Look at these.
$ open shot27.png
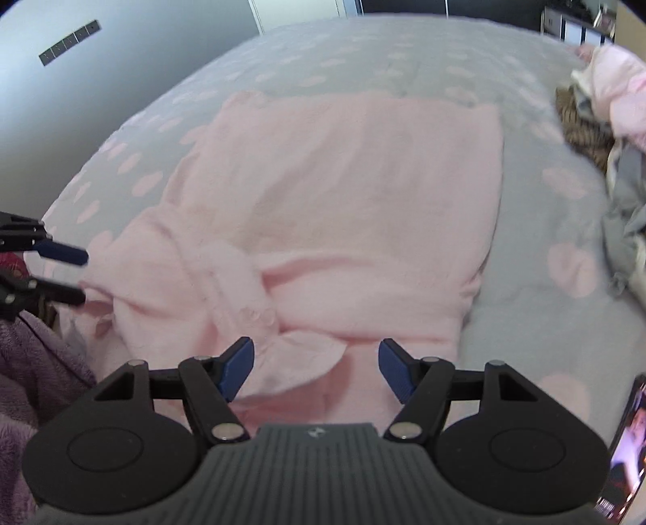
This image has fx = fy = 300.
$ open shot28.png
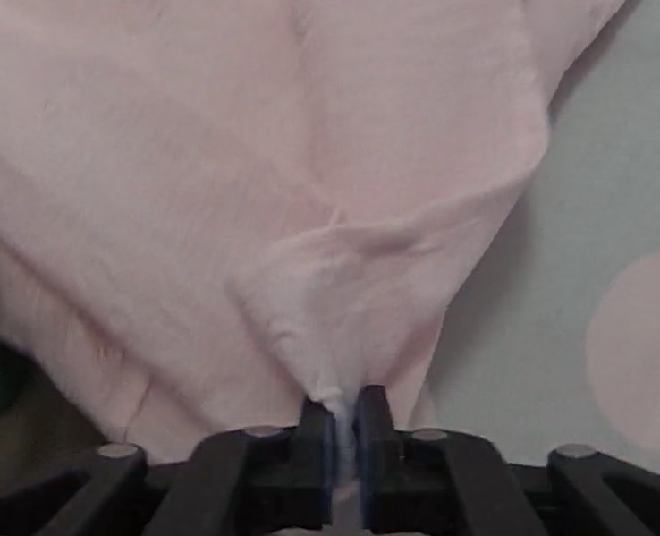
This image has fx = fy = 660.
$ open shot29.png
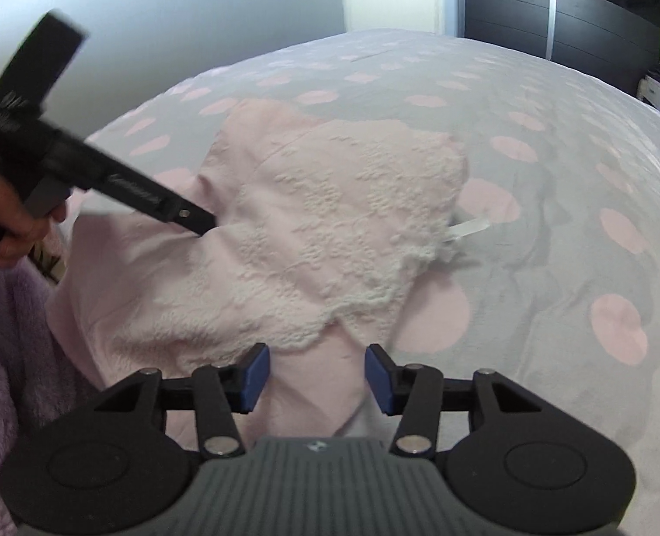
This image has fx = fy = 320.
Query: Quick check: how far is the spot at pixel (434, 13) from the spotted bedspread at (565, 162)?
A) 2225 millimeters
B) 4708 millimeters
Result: A
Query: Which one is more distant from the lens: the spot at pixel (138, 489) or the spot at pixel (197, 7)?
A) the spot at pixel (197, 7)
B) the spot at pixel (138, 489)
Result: A
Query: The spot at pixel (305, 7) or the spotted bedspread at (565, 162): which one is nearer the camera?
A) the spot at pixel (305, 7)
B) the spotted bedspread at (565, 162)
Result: B
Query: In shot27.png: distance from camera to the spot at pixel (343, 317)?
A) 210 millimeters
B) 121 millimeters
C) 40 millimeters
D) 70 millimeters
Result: A
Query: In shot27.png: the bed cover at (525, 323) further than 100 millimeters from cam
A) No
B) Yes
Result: B
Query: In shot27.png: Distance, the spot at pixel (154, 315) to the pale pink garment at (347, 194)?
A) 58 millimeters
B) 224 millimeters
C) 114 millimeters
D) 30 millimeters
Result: B
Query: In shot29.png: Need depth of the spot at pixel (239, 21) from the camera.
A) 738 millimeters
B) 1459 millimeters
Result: B
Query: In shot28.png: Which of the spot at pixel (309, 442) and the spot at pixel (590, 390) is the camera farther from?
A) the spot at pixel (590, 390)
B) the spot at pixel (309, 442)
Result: A
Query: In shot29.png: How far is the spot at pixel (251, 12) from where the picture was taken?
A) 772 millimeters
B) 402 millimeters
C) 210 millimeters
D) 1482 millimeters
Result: D
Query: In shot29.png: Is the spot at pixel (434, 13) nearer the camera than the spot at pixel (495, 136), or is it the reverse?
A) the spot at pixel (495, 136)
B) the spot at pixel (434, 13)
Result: A
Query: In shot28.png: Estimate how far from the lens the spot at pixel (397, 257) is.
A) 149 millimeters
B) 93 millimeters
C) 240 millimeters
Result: A
